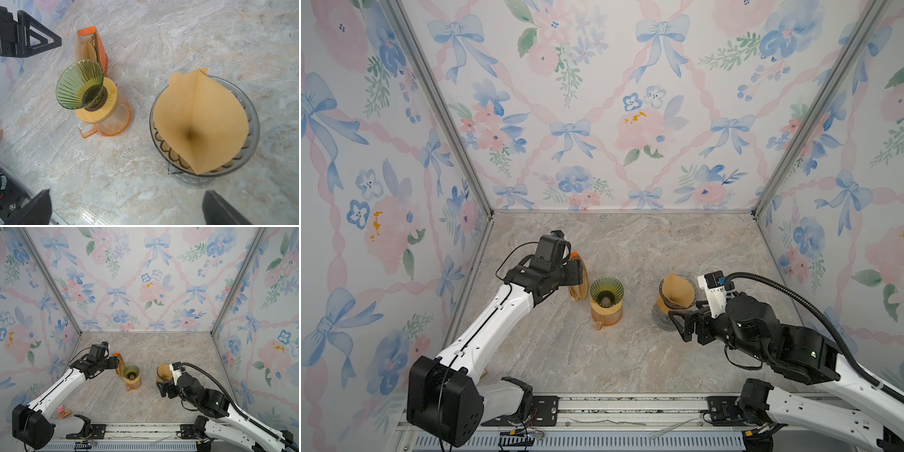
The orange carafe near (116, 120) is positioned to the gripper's left.
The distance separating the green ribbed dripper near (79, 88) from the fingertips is 0.263m.
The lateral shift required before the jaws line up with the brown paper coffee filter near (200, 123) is 0.102m right.
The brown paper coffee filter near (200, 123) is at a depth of 0.218m.
